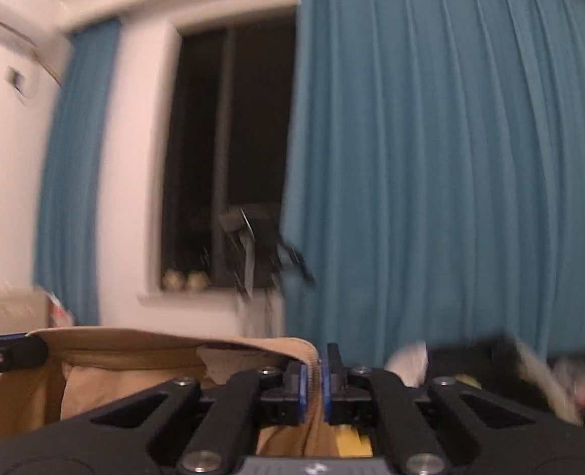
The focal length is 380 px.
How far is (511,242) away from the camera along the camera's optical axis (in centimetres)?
124.8

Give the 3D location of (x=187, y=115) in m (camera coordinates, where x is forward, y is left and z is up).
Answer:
(1.795, 0.533, 0.621)

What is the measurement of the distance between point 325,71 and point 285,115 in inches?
11.67

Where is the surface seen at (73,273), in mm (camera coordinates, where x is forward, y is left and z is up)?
(1618, 1076, -158)

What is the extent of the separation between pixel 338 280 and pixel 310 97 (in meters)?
0.720

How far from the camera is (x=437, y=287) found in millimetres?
1315

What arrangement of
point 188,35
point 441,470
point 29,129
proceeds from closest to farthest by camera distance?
point 441,470
point 29,129
point 188,35

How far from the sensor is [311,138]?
1.393 meters

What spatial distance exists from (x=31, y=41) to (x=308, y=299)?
1950mm

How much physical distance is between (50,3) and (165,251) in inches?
64.43

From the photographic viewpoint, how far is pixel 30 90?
5.011 feet

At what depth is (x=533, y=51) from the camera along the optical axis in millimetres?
1237

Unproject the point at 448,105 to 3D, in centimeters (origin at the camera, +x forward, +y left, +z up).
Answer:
(133.4, -60.6, 53.1)

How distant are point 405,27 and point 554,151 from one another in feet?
2.659

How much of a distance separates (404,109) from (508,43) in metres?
0.611

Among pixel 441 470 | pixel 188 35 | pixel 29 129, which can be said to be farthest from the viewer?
pixel 188 35

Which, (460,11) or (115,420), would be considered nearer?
(115,420)

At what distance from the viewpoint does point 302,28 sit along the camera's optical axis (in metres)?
1.451

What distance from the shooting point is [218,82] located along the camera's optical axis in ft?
5.788

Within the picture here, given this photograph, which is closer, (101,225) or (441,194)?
(441,194)

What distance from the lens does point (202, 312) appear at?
1583mm

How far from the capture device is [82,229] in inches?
64.49
